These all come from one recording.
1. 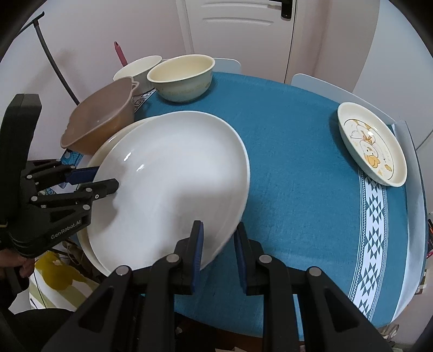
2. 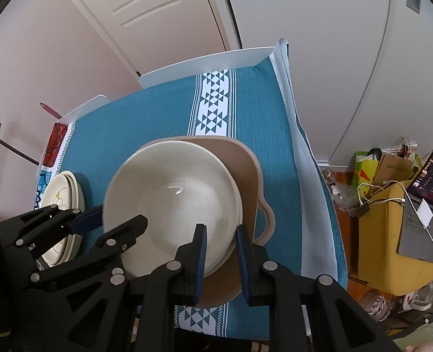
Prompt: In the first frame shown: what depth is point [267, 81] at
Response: 26.2 centimetres

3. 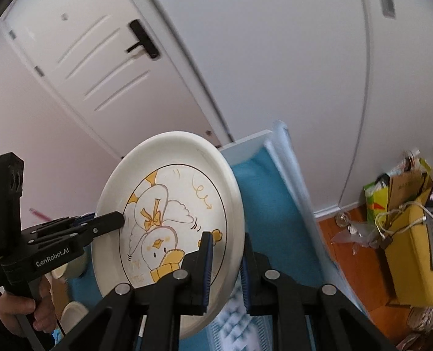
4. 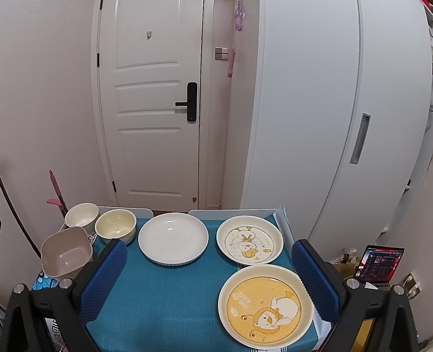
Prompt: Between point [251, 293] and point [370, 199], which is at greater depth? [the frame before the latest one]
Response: point [370, 199]

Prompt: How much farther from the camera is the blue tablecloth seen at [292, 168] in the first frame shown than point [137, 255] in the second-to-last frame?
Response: 2.8 centimetres

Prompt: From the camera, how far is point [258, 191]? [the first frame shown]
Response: 17.4 centimetres

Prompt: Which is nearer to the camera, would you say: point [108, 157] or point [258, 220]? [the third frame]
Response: point [258, 220]

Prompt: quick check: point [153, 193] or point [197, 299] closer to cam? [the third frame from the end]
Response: point [197, 299]

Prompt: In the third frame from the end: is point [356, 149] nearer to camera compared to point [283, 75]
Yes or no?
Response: no

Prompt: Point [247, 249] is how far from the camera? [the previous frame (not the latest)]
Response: 9.5 centimetres

